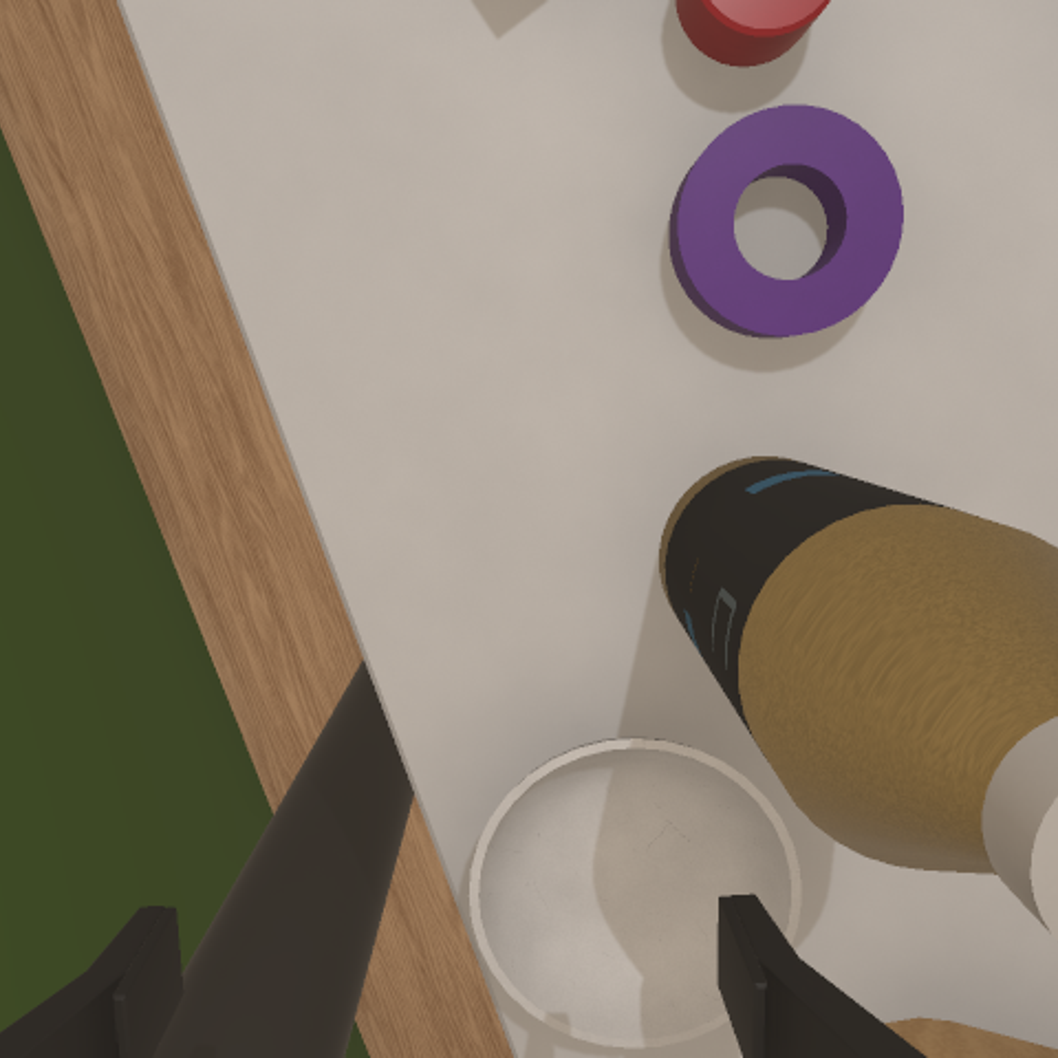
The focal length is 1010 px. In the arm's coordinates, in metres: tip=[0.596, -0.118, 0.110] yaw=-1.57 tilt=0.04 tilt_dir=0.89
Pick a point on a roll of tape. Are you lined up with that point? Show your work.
Roll of tape: pixel (838, 188)
Going straight down, the gripper lands at: (487, 657)
Gap right in the picture ≈ 0.103 m
Gap up in the picture ≈ 0.141 m
Picture right, in the arm's axes = (cos(yaw), sin(yaw)) = (cos(-1.57), sin(-1.57)) = (0.001, -1.000)
Picture up, in the arm's axes = (-sin(yaw), cos(yaw)) = (1.000, 0.001)
Move = gap right * picture right + gap up * picture up = 0.103 * (0.001, -1.000) + 0.141 * (1.000, 0.001) = (0.141, -0.103) m
Goal = tip + move = (0.596, -0.118) + (0.141, -0.103) = (0.737, -0.221) m
Distance to move = sqrt(0.141^2 + (-0.103)^2) = 0.175 m
Lined up (within 0.02 m)? 0.175 >= 0.02, so no
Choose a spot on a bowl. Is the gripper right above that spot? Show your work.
Bowl: pixel (624, 887)
Going straight down, the gripper lands at: (487, 657)
Gap right in the picture ≈ 0.043 m
Gap up in the picture ≈ -0.078 m
Picture right, in the arm's axes = (cos(yaw), sin(yaw)) = (cos(-1.57), sin(-1.57)) = (0.001, -1.000)
Picture up, in the arm's axes = (-sin(yaw), cos(yaw)) = (1.000, 0.001)
Move = gap right * picture right + gap up * picture up = 0.043 * (0.001, -1.000) + (-0.078) * (1.000, 0.001) = (-0.078, -0.043) m
Goal = tip + move = (0.596, -0.118) + (-0.078, -0.043) = (0.518, -0.161) m
Distance to move = sqrt((-0.078)^2 + (-0.043)^2) = 0.089 m
Lined up (within 0.02 m)? 0.089 >= 0.02, so no
